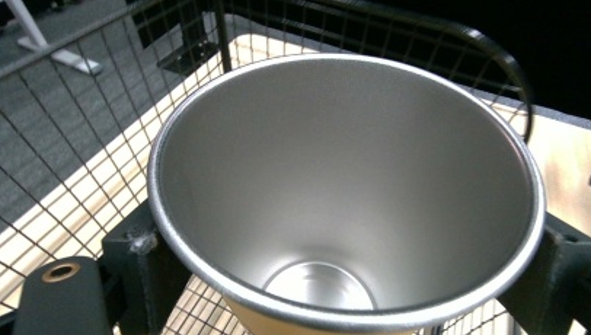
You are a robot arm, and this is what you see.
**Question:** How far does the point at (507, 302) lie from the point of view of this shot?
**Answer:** 8.2 cm

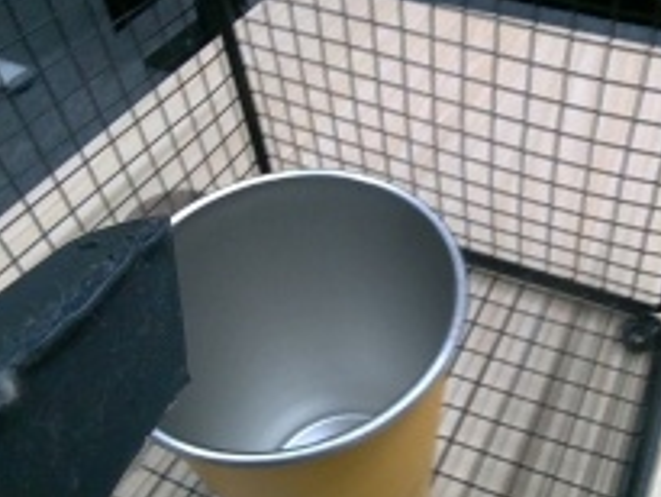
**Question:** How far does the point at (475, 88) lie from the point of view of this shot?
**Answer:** 42.1 cm

